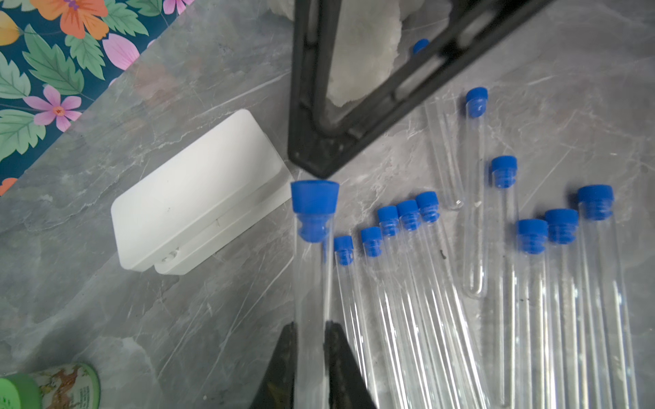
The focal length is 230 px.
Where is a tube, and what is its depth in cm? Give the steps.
Pixel: (474, 169)
Edge pixels: (475, 88), (475, 298)
Apparent size = 298 - 88 = 210 px
Real size ≈ 16.1 cm
Depth = focal length · real size / apparent size = 230 · 16.1 / 210 = 17.6 cm
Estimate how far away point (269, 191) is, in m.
0.195
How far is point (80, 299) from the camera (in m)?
0.236
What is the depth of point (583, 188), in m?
0.159
